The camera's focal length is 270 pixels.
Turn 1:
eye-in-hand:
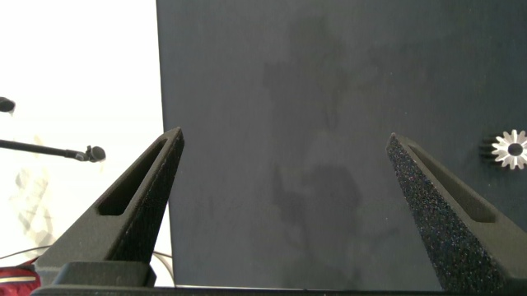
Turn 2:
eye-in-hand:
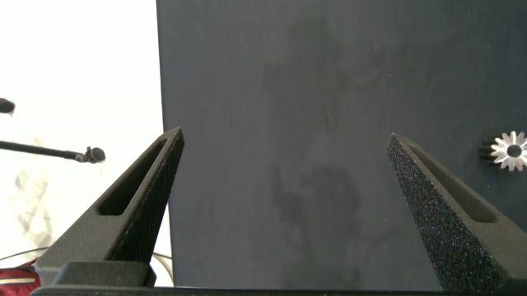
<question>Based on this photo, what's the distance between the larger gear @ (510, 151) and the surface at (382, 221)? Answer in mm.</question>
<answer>Going straight from the larger gear @ (510, 151) to the surface at (382, 221) covers 180 mm.</answer>
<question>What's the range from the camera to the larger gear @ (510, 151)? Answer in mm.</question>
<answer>The larger gear @ (510, 151) is at a depth of 330 mm.</answer>
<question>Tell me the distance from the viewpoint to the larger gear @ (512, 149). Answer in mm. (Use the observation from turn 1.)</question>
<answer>From where the picture was taken, the larger gear @ (512, 149) is about 329 mm away.</answer>
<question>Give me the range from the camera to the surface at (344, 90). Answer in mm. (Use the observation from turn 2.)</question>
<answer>From where the picture was taken, the surface at (344, 90) is about 408 mm away.</answer>
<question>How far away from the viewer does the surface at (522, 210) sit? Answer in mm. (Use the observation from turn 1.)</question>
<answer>The estimated depth of the surface at (522, 210) from the camera is 351 mm.</answer>
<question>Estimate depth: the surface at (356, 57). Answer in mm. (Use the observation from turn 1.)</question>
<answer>The surface at (356, 57) lies at roughly 403 mm from the camera.</answer>
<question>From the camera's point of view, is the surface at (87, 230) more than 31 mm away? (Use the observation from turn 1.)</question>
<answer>Yes.</answer>
